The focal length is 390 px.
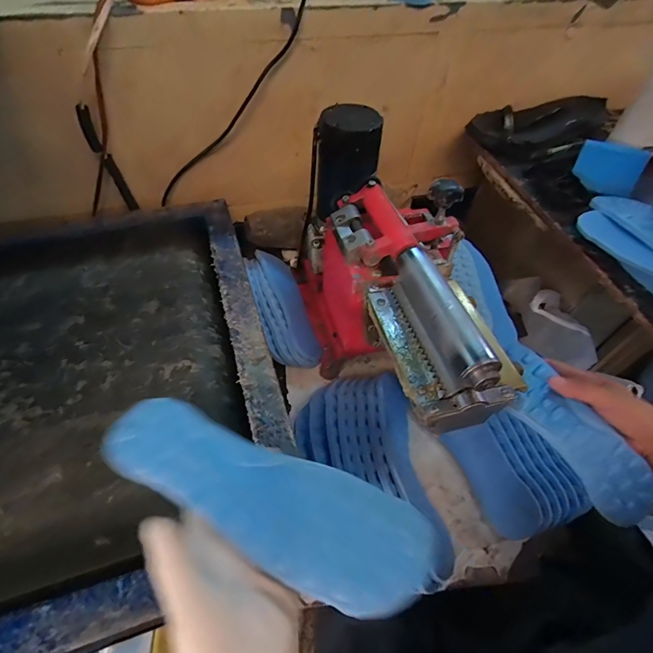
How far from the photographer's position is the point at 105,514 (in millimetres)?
391

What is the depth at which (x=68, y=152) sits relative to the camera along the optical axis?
0.58 metres

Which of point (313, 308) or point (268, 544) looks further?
point (313, 308)

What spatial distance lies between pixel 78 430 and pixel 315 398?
28.5 cm

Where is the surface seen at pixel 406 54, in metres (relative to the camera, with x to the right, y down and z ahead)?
(0.129, -0.440, 0.629)

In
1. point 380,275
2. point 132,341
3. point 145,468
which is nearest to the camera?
point 145,468

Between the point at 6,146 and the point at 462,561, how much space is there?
828 mm

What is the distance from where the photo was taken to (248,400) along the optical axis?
1.527ft

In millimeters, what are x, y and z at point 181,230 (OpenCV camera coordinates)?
(-251, -167, 672)

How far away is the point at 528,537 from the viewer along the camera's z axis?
47.5cm

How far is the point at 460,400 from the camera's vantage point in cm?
36.8

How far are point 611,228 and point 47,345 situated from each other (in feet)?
2.59

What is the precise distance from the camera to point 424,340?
415 millimetres

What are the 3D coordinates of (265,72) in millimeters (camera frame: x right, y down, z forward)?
(-93, -387, 591)

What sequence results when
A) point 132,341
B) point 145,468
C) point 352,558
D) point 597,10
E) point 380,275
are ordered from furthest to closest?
point 597,10, point 132,341, point 380,275, point 145,468, point 352,558

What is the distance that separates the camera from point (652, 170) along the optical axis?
0.71 metres

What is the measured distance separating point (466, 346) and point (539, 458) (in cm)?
26.6

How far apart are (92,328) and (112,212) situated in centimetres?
26.0

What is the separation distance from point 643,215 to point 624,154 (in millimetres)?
128

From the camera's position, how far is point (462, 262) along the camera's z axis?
0.69m

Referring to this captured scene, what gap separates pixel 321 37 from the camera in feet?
1.88

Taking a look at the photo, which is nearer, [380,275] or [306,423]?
[380,275]

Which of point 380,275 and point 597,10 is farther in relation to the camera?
point 597,10
